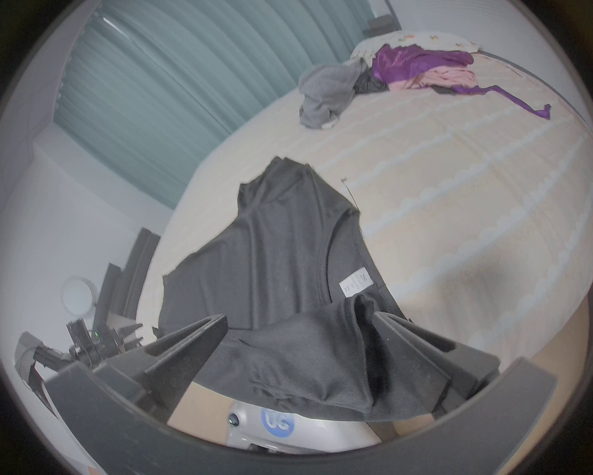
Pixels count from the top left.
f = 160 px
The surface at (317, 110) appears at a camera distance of 309 mm.
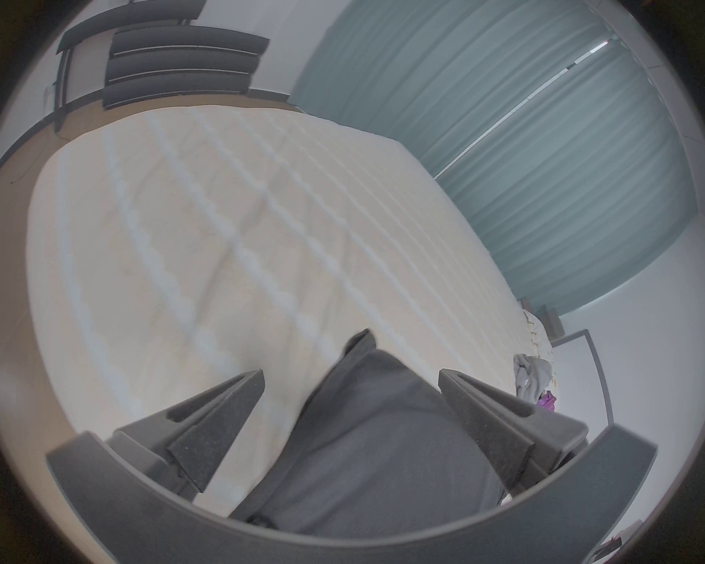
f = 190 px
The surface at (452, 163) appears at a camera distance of 1172 mm.
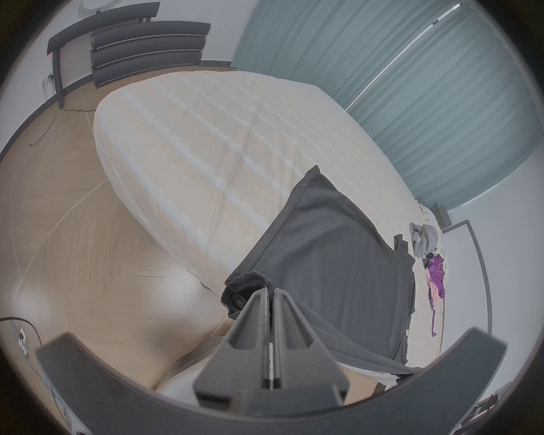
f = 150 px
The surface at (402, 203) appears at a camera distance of 660 mm.
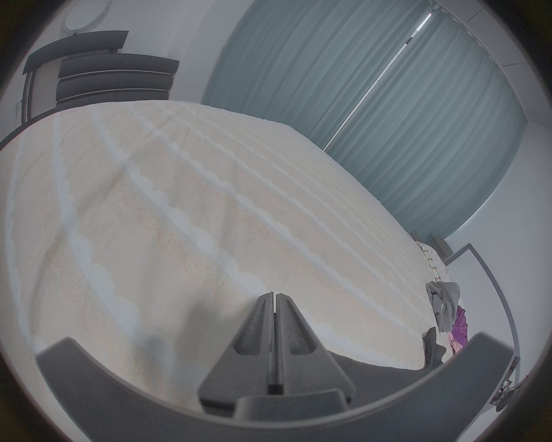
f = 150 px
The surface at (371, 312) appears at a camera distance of 167 mm.
